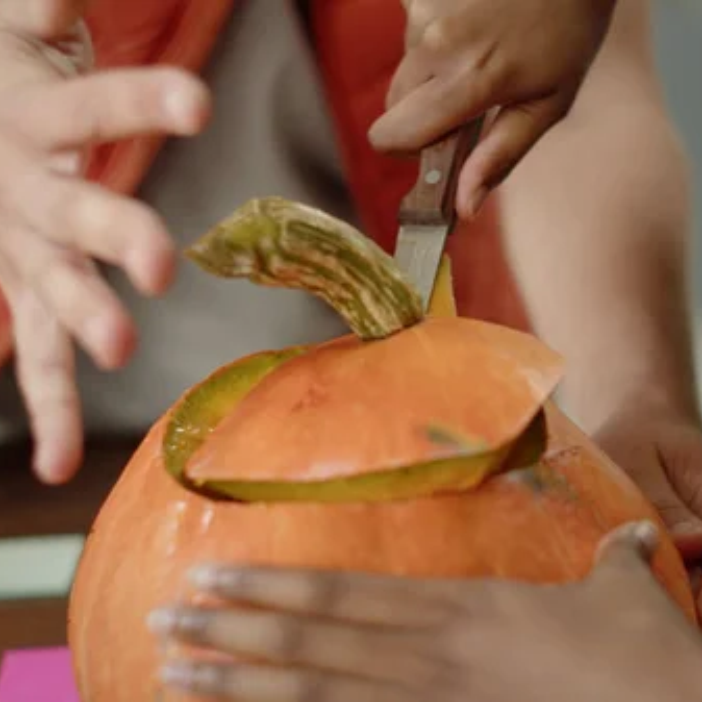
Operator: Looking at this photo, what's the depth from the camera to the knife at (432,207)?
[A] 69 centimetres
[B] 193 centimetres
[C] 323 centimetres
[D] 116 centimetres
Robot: [A]
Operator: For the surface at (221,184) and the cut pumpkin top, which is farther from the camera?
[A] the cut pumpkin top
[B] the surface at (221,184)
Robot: [B]
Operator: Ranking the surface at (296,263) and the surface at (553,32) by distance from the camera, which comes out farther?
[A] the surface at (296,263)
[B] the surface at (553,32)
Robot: [B]
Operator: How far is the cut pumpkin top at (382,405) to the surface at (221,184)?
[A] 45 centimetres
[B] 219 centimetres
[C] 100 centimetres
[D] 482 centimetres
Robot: [A]
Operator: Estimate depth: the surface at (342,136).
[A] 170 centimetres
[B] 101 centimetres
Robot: [B]
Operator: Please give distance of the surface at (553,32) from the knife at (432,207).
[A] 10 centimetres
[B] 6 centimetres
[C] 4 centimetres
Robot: [A]
